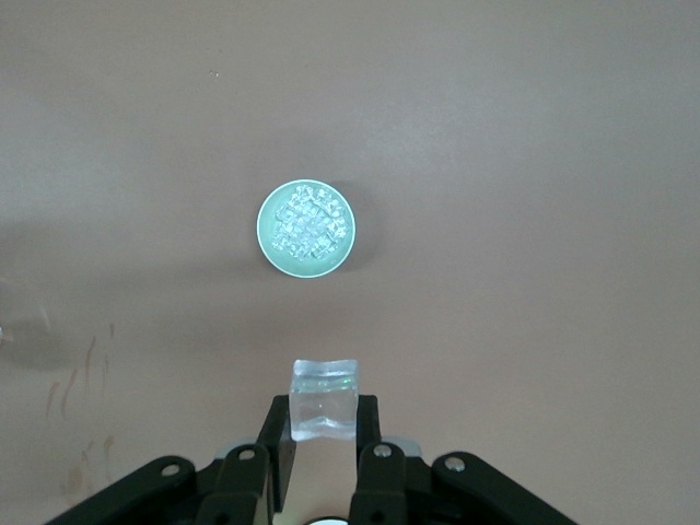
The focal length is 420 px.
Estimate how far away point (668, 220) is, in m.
0.617
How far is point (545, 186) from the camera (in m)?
0.610
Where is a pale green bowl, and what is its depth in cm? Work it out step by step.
Location: (307, 268)
Endpoints: (306, 179), (306, 277)
Size in the image = 277 - 179 = 98 px
True size ≈ 13.5 cm
Depth = focal length × true size / size in the image = 420 × 13.5 / 98 = 57.9 cm
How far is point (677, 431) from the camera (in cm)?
68.1
